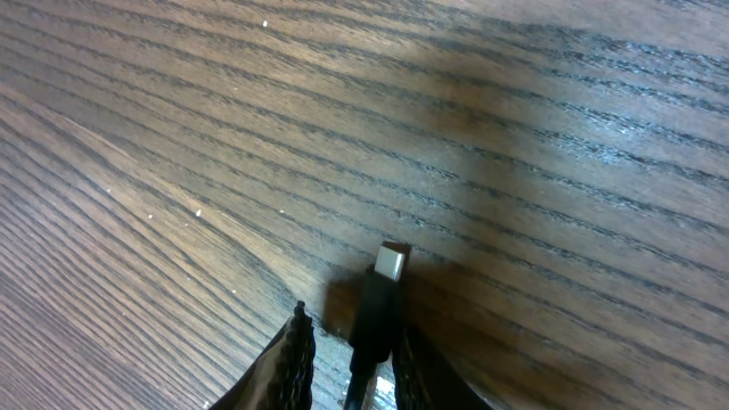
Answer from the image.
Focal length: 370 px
The spot at 423,113 and the spot at 207,231: which is further from the camera?
Answer: spot at 207,231
Need depth of the spot at 235,330 from the camera. In cm, please. Number only.
Answer: 11.5
What's the camera's distance to the spot at 555,145 in cm? Number only.
Answer: 8.1
In this photo, does the spot at 702,73 lie less than 2.9 cm from the point the shot was taken from?
Answer: No.
At what distance from the camera does the spot at 662,286 appear in cm? Number only.
Answer: 7.8
So how far away from us is the spot at 448,33 in this picture in cm? Number only.
Answer: 8.5
Could you tell me how far apart the spot at 662,286 and the spot at 423,113 really are in cm? Number only.
Answer: 6.4
